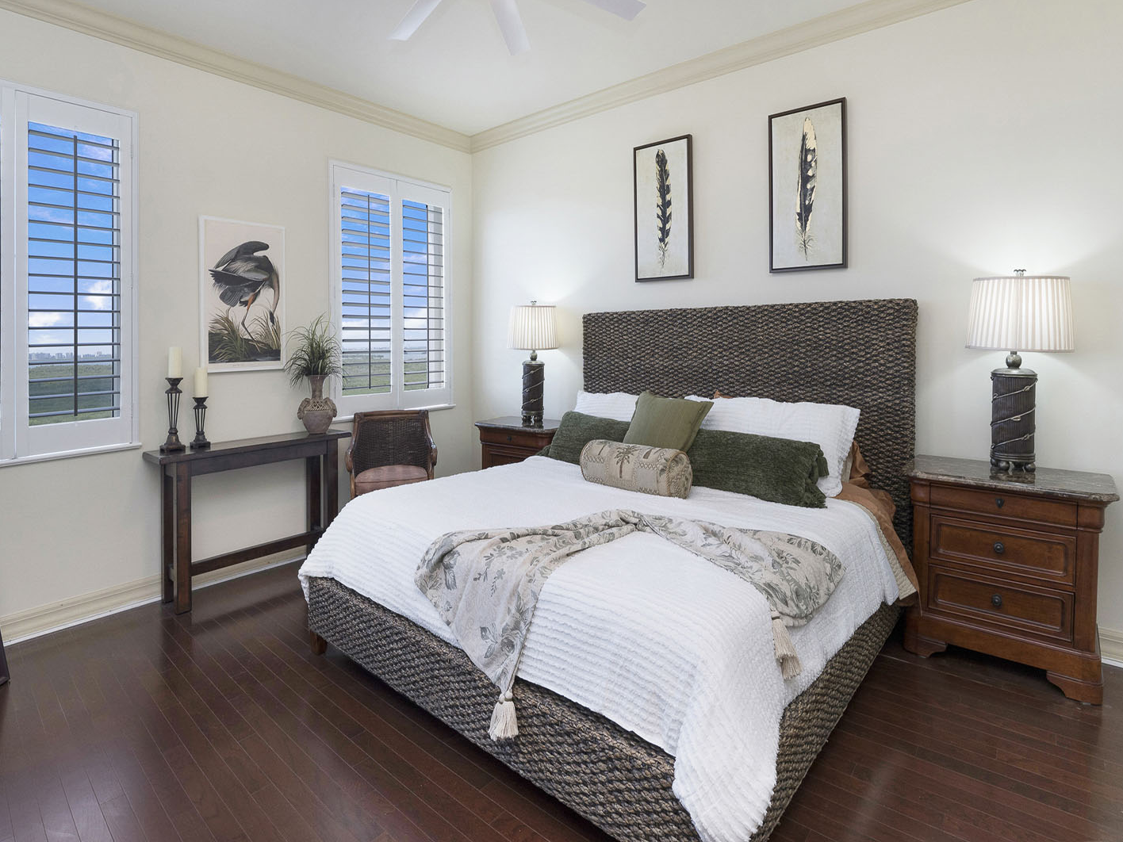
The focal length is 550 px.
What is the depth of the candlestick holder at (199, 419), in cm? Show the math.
Endpoints: (201, 397), (200, 448)
Physical size ≈ 29.9 cm
Apparent size = √((201 - 200)² + (448 - 397)²) = 51 px
Depth = focal length · physical size / apparent size = 550 · 29.9 / 51 = 322.5 cm
